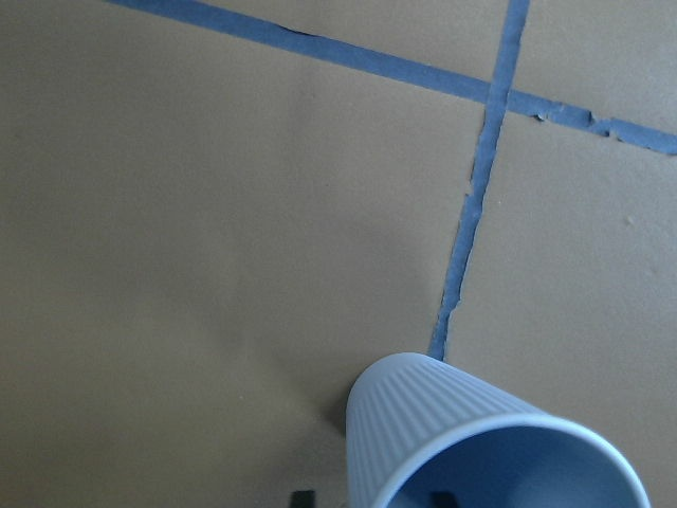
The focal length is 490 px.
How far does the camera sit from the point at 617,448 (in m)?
0.250

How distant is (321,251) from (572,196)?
124 millimetres

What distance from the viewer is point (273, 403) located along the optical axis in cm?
22.5

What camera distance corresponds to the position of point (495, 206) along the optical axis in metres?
0.231

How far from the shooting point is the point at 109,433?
216 millimetres

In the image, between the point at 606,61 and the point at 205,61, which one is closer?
the point at 205,61

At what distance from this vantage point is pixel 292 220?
22.0 centimetres

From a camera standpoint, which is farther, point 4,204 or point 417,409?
point 4,204

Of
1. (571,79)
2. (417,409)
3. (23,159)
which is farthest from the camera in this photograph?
(571,79)

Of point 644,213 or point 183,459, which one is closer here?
point 183,459

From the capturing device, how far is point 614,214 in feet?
0.787

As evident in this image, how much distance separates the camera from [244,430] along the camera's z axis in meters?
0.224

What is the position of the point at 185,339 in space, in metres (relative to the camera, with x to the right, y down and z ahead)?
(-0.068, 0.036, 0.218)

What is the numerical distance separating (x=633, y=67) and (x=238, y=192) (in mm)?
196

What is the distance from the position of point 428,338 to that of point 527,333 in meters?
0.049

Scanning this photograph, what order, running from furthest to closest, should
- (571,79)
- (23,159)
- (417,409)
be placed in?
(571,79) → (23,159) → (417,409)

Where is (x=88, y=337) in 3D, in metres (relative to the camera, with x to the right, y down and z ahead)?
(-0.108, 0.035, 0.212)

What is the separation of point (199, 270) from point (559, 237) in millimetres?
169

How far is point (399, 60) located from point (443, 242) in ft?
0.277

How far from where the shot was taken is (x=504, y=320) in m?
0.237

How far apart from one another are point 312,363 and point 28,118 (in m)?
0.159

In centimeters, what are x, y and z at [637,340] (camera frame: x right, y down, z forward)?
(15.0, 4.2, 24.7)

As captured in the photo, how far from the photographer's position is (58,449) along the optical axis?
8.43 inches
